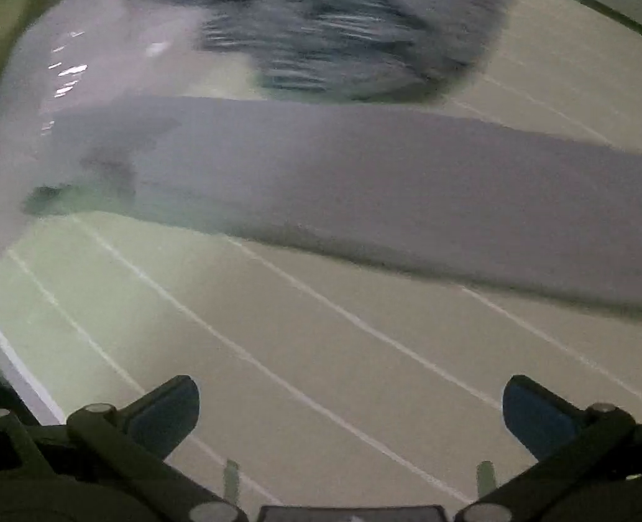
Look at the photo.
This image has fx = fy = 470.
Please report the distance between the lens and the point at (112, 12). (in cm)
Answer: 36
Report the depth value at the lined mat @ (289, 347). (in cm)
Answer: 21
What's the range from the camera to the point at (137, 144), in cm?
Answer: 29
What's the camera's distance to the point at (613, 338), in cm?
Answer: 21
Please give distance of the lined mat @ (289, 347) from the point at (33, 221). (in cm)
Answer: 19
